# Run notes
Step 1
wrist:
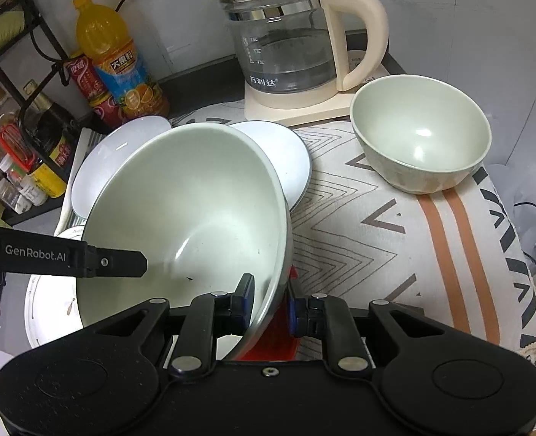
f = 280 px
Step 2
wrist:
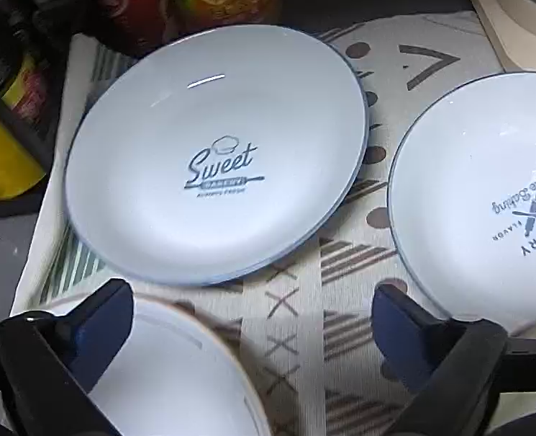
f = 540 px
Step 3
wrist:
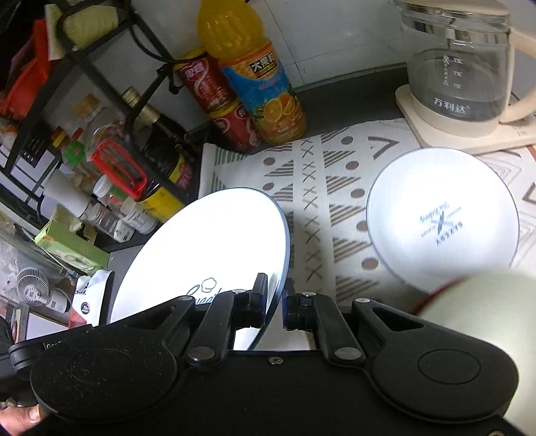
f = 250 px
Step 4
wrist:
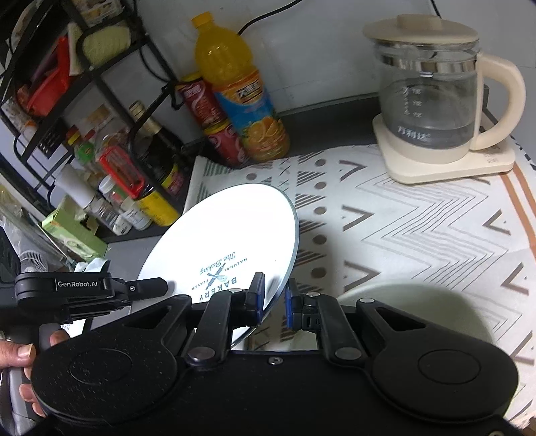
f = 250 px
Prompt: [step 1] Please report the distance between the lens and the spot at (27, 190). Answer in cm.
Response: 40.9 centimetres

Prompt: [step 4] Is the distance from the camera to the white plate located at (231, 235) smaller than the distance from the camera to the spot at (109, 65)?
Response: Yes

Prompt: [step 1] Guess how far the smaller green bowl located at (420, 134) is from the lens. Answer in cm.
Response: 29.6 centimetres

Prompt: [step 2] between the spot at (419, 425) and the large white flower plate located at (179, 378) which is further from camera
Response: The large white flower plate located at (179, 378)

